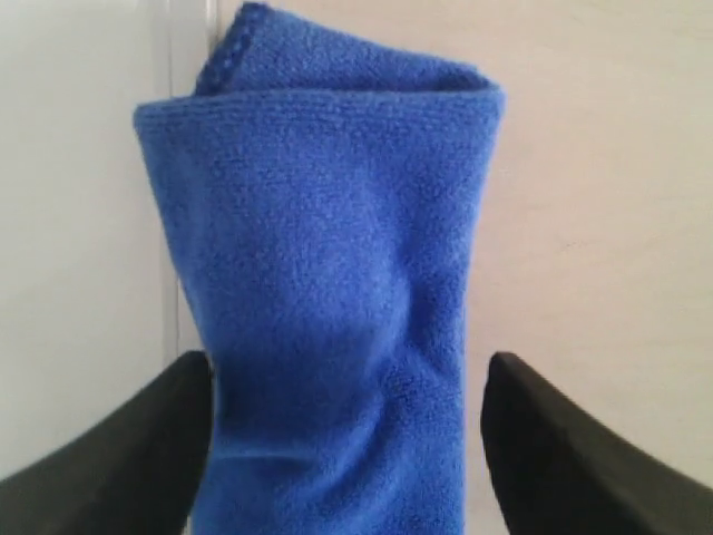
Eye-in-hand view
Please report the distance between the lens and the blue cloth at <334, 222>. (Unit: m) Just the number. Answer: 0.121
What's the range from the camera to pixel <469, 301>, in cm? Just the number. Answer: 16.3
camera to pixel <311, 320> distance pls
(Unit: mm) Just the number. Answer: 126
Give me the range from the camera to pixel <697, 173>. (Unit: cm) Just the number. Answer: 15.5
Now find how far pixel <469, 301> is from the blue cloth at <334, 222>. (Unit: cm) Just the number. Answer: 6.1
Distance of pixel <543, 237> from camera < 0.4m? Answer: yes
